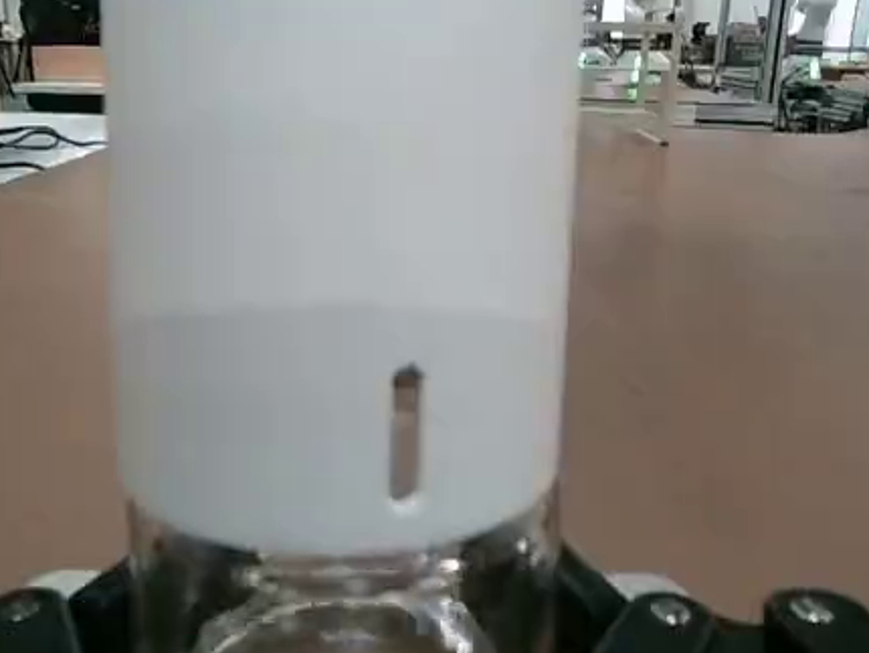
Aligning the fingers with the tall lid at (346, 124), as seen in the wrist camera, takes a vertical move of 7.3 cm up.
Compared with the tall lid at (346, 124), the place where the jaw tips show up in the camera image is lower.
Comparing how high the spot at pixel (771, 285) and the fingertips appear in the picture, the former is higher.
